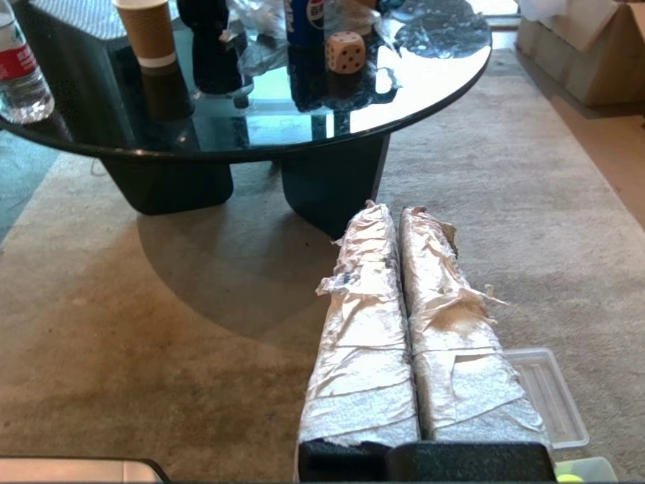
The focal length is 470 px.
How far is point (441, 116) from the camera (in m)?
1.49
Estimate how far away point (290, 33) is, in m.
0.78
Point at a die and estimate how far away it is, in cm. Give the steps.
Position in the image: (346, 53)
Endpoints: (345, 31), (345, 73)
Size in pixels = 73 - 31 = 42 px
Actual size ≈ 6.2 cm
Depth = focal length × actual size / size in pixels = 470 × 6.2 / 42 = 69.4 cm
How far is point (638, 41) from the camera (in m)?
1.42
